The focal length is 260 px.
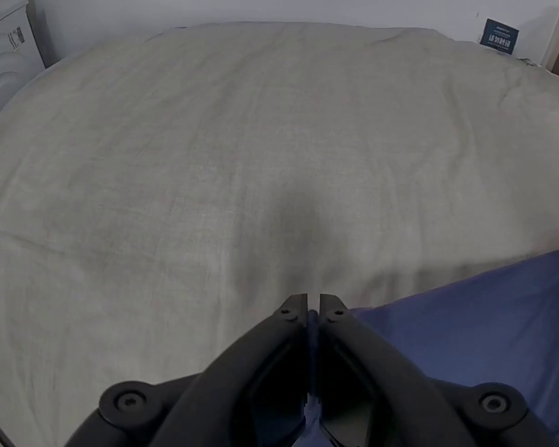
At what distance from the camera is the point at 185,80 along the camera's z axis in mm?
396

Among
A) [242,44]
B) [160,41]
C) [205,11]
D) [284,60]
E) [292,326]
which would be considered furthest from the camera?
[205,11]

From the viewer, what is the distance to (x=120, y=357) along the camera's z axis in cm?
17.8

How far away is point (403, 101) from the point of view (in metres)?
0.335

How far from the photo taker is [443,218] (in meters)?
0.227

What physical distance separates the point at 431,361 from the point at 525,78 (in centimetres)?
82.2

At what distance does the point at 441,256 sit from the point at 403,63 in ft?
1.417

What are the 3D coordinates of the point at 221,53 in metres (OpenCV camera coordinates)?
(-0.135, -0.353, 0.461)

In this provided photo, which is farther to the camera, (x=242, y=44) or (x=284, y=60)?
(x=242, y=44)

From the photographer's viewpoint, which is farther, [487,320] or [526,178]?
[526,178]

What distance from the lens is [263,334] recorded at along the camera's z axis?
0.086 m

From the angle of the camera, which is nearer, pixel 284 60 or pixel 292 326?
pixel 292 326

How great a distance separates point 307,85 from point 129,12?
2.815ft

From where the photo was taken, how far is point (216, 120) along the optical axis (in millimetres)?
321

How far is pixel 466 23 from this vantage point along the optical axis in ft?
1.790

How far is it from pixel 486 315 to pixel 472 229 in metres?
0.098

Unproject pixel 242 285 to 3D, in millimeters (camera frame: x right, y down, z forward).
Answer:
(-31, 51, 209)

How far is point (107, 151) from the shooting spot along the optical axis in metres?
0.305

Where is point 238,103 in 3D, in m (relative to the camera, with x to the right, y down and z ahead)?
(-0.062, -0.170, 0.341)

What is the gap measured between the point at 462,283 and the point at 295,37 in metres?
0.610

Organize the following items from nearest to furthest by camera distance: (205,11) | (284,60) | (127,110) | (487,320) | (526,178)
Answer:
(487,320) < (526,178) < (127,110) < (284,60) < (205,11)

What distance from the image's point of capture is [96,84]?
437 mm

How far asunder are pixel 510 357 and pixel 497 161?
26.0cm
